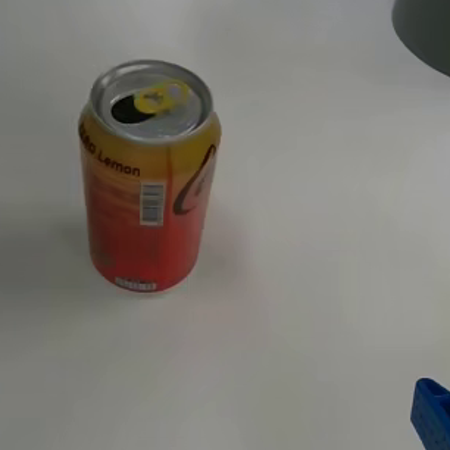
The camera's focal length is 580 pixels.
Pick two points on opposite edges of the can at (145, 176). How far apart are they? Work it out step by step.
Real size ≈ 6.0 cm
Edges: (83, 176), (212, 176)
Size in the image = 212 - 83 = 129 px
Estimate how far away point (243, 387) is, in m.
0.31
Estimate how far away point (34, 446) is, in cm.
27.4
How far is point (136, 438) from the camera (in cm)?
28.4
